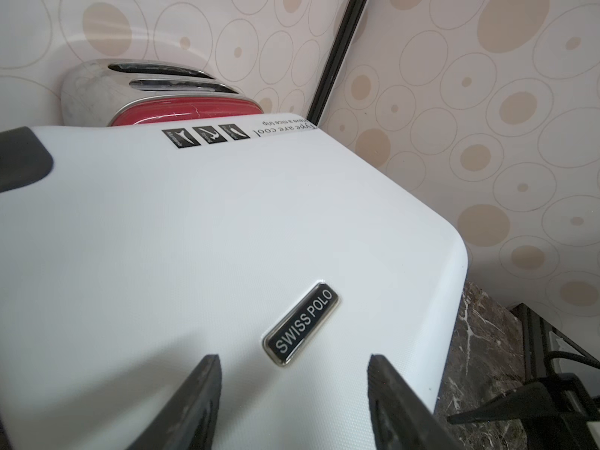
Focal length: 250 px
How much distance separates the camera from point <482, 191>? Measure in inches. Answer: 24 in
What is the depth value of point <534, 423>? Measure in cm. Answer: 23 cm
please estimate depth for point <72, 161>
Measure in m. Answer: 0.16 m
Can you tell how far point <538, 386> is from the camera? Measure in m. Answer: 0.22 m
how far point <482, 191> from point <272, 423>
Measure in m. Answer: 0.70 m
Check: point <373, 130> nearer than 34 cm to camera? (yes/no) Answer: No
